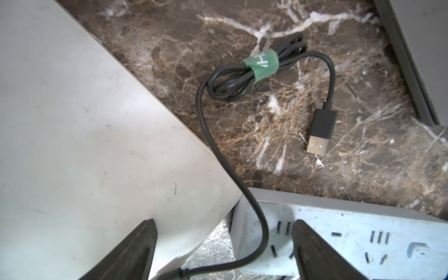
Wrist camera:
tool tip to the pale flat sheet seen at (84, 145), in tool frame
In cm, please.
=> 7.8 left, 4.5 up and 1.6 forward
